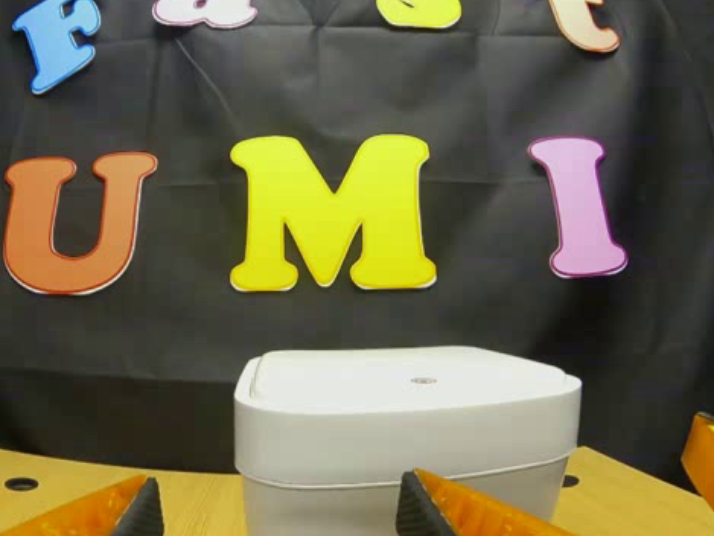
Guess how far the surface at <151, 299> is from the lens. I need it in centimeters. 74.2 centimeters
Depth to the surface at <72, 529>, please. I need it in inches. 3.6 inches
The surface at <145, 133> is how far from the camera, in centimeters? 80.0 centimeters
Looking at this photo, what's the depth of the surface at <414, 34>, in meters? 0.879 meters
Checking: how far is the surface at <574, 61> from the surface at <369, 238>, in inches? 25.2 inches
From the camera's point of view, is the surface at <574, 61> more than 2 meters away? No
